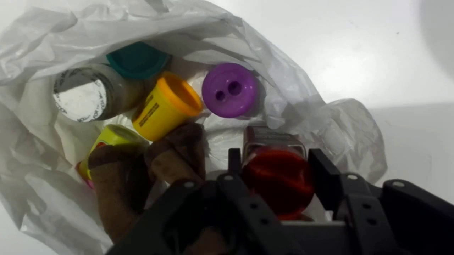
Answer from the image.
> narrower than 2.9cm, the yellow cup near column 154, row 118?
No
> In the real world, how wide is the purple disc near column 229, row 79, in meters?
Something like 0.05m.
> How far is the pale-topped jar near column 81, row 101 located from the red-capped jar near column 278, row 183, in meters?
About 0.15m.
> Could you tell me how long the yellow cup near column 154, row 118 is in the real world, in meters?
I'd say 0.07m.
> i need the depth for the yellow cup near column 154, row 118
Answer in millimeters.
Roughly 233mm from the viewpoint.
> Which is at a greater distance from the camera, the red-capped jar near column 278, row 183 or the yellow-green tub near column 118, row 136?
The more distant is the yellow-green tub.
